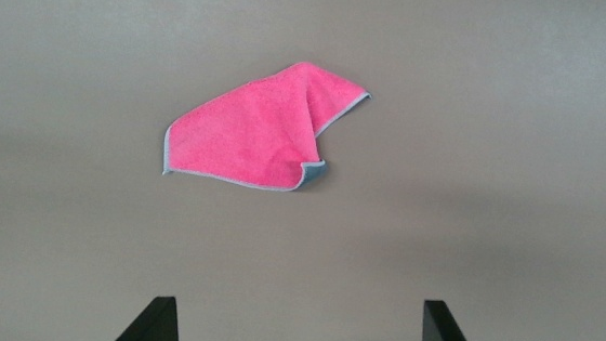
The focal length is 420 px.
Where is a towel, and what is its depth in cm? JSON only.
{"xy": [250, 138], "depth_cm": 56.3}
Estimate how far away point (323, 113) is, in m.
0.561
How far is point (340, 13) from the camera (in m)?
0.543
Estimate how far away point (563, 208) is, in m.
0.591
